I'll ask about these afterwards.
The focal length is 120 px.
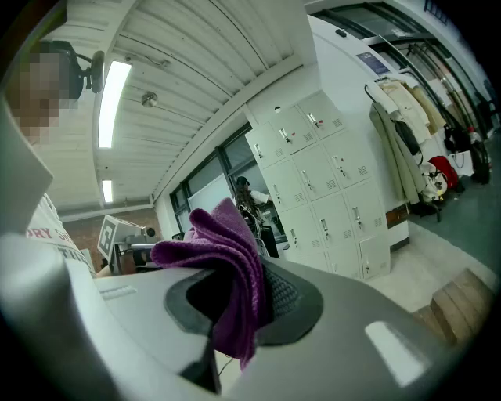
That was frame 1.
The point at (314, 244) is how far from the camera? ~97.7cm.
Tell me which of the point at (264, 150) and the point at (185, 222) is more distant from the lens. The point at (185, 222).
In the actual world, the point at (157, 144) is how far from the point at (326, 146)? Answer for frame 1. ~275.8cm.
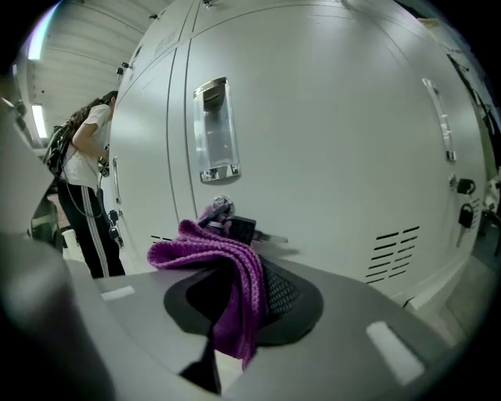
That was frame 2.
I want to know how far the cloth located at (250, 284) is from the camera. ~7.5cm.
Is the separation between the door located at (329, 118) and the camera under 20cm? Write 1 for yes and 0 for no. 1
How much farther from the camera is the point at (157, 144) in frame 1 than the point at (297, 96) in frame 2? 181.3cm.
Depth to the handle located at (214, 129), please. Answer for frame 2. ~10.0cm.
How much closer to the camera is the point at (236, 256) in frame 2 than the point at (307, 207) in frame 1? 91.1cm.
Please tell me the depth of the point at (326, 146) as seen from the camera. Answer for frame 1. ~85.2cm.
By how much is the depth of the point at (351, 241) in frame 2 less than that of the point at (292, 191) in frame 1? 95.7cm.
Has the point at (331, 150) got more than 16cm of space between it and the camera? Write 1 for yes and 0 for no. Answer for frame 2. 0
